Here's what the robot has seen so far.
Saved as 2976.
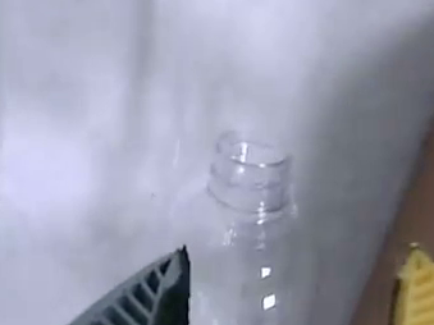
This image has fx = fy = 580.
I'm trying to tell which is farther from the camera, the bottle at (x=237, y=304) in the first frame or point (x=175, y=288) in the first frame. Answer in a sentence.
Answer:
The bottle at (x=237, y=304) in the first frame is further away.
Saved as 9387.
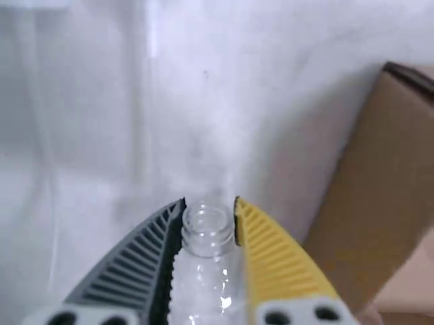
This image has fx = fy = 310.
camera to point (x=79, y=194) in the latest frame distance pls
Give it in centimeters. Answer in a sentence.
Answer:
It's 13.0 centimetres away.
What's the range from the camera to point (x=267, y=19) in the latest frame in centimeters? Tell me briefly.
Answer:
About 9.7 centimetres.
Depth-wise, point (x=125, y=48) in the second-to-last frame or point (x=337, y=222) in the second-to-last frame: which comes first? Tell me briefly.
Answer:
Closer: point (x=125, y=48) in the second-to-last frame
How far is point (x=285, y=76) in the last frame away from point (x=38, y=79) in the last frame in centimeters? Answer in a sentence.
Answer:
I'd say 8.4 centimetres.
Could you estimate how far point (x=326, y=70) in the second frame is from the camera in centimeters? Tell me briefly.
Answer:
Close to 10.7 centimetres.
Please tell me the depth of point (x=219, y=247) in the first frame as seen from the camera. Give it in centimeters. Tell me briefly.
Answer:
Maybe 17.0 centimetres.
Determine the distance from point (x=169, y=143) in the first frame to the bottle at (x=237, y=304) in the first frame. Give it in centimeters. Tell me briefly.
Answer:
Just about 5.9 centimetres.
